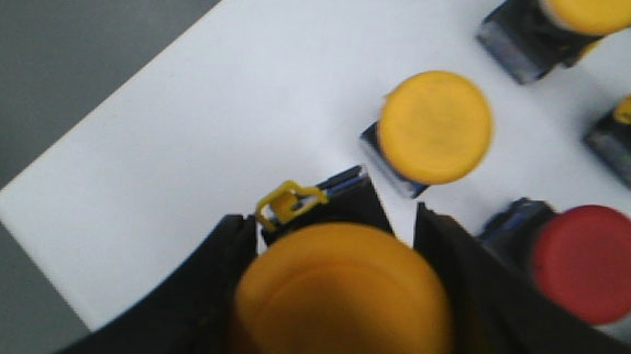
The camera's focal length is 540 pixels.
**If the yellow button @ column 434, row 129 were turned to face the red button @ column 590, row 261, would it be facing to the left or right in the photo?
Options: right | left**
right

**Should a gripper that must stay clear of the yellow button @ column 434, row 129 avoid moving left from the red button @ column 590, row 261, as seen by the camera?
Options: yes | no**
yes

**If pixel rows were numbered from the bottom of the photo upward, which of the yellow button @ column 434, row 129 or the red button @ column 590, row 261 would sit on a higher-numbered row?
Options: the yellow button | the red button**
the yellow button

